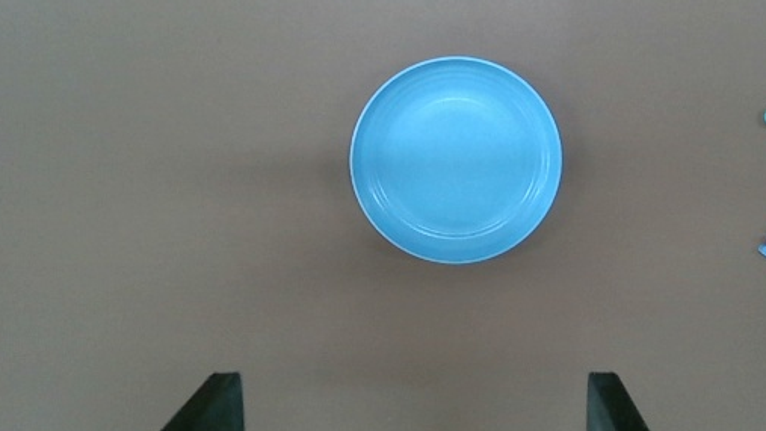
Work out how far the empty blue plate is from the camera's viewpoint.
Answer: 22.2 inches.
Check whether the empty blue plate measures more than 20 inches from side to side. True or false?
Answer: False.
